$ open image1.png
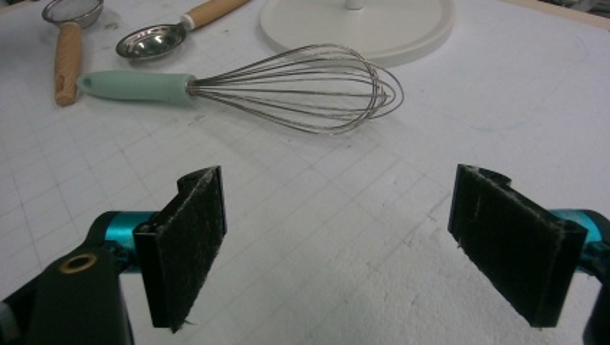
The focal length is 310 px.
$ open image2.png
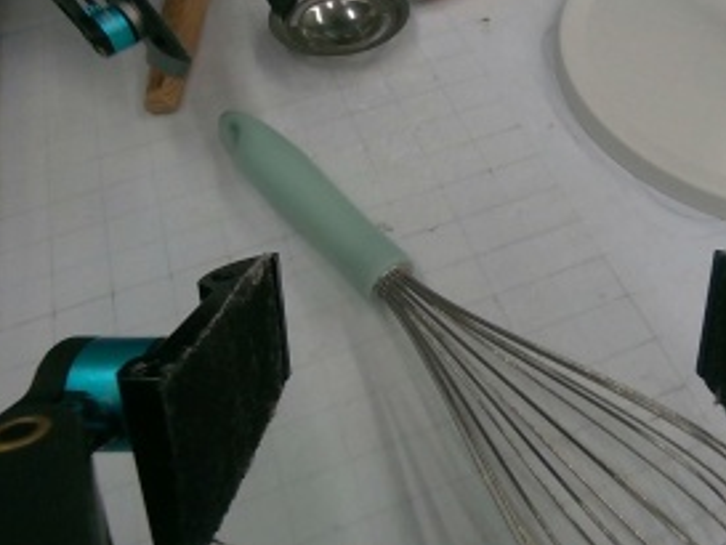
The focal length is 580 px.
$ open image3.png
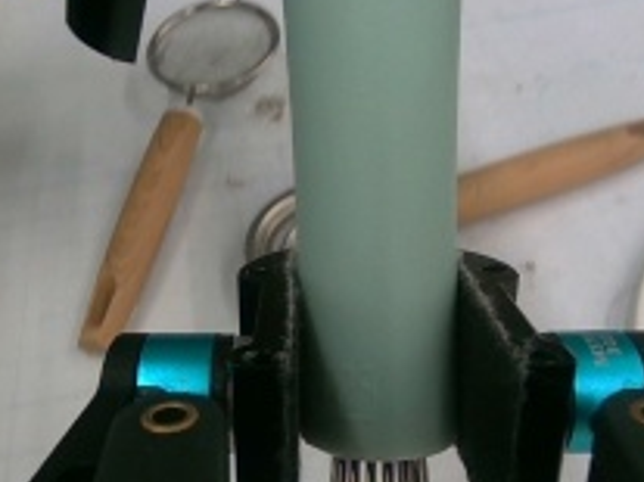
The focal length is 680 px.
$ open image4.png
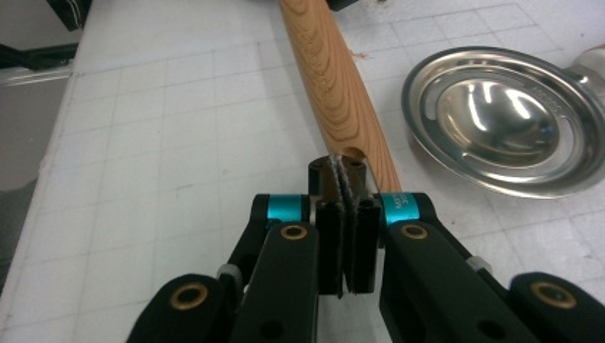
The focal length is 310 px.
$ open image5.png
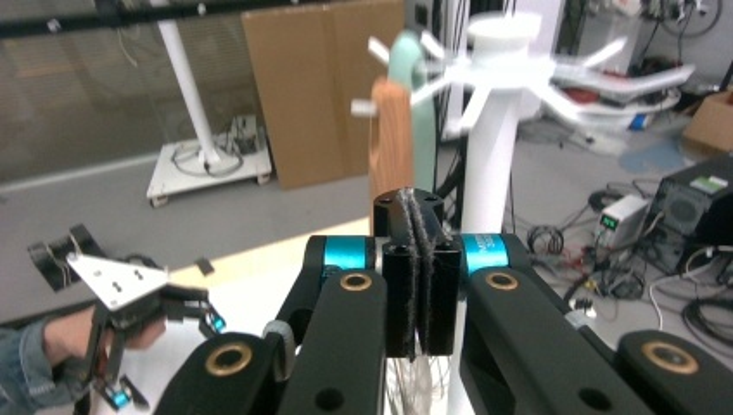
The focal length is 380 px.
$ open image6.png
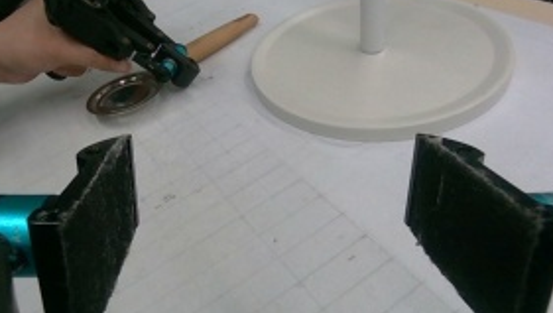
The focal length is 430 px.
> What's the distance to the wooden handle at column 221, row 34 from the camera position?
42.0 centimeters.
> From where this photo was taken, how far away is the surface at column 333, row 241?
25.0 centimeters.
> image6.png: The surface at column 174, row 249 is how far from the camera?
25.8 centimeters.
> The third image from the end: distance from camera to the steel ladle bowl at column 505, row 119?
11.5 centimeters.
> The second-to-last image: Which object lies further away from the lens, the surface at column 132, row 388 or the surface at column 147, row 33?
The surface at column 147, row 33.
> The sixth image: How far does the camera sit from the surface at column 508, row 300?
8.0 centimeters.
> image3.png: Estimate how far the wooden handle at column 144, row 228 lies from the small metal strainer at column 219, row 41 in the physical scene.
16.1 centimeters.
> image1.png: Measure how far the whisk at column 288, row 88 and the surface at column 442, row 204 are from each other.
15.9 centimeters.
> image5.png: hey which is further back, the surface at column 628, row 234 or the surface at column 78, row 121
The surface at column 78, row 121.
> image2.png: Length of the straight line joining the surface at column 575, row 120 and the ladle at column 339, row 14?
13.8 centimeters.
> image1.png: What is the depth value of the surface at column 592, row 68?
25.8 centimeters.
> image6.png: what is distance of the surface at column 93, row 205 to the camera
7.8 centimeters.
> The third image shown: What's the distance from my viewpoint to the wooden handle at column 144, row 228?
27.7 centimeters.
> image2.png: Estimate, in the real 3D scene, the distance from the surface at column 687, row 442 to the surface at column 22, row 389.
23.9 centimeters.
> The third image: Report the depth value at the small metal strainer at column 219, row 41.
39.4 centimeters.
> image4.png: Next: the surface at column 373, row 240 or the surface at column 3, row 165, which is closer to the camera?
The surface at column 373, row 240.
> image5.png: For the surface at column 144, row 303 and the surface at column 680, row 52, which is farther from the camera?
The surface at column 680, row 52.
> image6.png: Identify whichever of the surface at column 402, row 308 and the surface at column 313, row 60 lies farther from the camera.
The surface at column 313, row 60.
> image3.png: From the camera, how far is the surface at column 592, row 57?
35.9 centimeters.
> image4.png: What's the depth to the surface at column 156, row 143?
13.2 centimeters.
